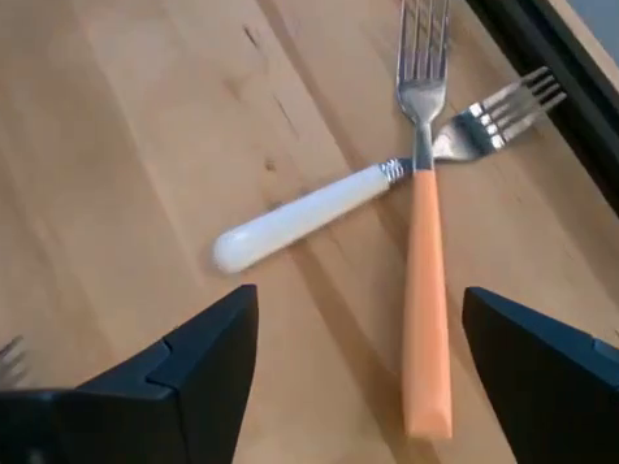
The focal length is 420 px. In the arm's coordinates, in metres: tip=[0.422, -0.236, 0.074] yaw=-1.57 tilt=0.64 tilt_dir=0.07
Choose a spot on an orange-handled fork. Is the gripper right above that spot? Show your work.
Orange-handled fork: at (424, 295)
Spot straight below the gripper: (365, 322)
Error right in the image ≈ 0.024 m
Error up in the image ≈ 0.010 m
Image right, in the arm's axes = (cos(yaw), sin(yaw)) = (cos(-1.57), sin(-1.57)) = (0.001, -1.000)
Image up, in the arm's axes = (-sin(yaw), cos(yaw)) = (1.000, 0.001)
Move = error right × image right + error up × image up = 0.024 × (0.001, -1.000) + 0.010 × (1.000, 0.001) = (0.010, -0.024) m
Target = tip + move = (0.422, -0.236) + (0.010, -0.024) = (0.432, -0.260) m
Length of the move = √(0.010² + (-0.024)²) = 0.026 m
Lined up (within 0.02 m)? 0.026 ≥ 0.02, so no
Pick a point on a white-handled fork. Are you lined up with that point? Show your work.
White-handled fork: at (297, 219)
Spot straight below the gripper: (365, 322)
Error right in the image ≈ -0.030 m
Error up in the image ≈ 0.044 m
Image right, in the arm's axes = (cos(yaw), sin(yaw)) = (cos(-1.57), sin(-1.57)) = (0.001, -1.000)
Image up, in the arm's axes = (-sin(yaw), cos(yaw)) = (1.000, 0.001)
Move = error right × image right + error up × image up = -0.030 × (0.001, -1.000) + 0.044 × (1.000, 0.001) = (0.044, 0.030) m
Target = tip + move = (0.422, -0.236) + (0.044, 0.030) = (0.466, -0.206) m
Length of the move = √(0.044² + 0.030²) = 0.053 m
Lined up (within 0.02 m)? 0.053 ≥ 0.02, so no
